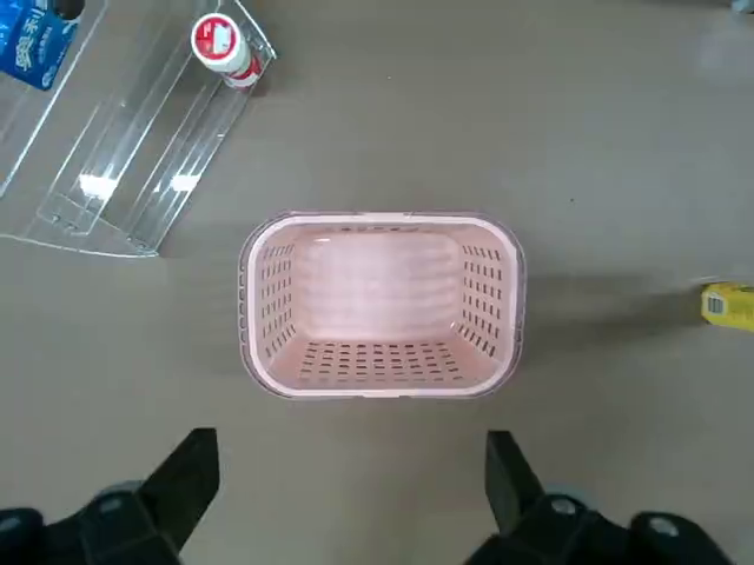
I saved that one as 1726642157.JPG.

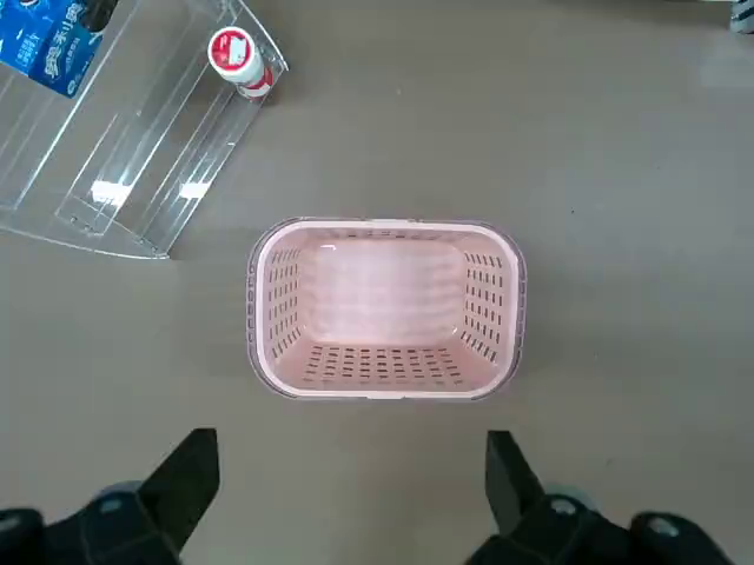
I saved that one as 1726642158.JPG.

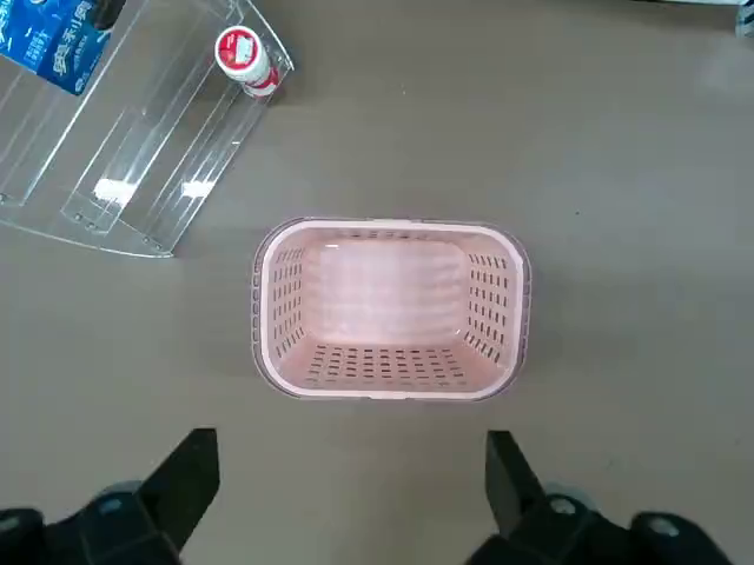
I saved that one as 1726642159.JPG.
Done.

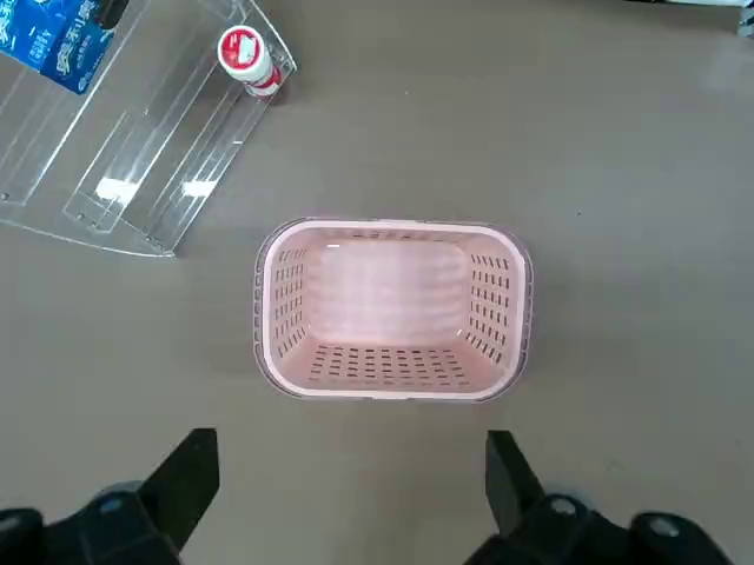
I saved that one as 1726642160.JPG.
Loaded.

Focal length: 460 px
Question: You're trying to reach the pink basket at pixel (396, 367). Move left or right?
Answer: right

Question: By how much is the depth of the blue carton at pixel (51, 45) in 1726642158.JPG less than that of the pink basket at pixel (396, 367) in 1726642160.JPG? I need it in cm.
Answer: 21.3cm

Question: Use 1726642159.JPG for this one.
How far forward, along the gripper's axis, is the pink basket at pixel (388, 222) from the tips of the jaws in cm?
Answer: 34.8cm

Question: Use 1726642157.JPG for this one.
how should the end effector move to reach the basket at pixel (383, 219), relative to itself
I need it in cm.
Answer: right 0.7cm / up 8.1cm / forward 33.2cm

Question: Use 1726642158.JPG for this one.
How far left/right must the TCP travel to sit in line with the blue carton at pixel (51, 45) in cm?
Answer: left 27.2cm

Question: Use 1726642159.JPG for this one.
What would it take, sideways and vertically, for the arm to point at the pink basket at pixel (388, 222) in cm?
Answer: right 1.3cm / up 7.8cm

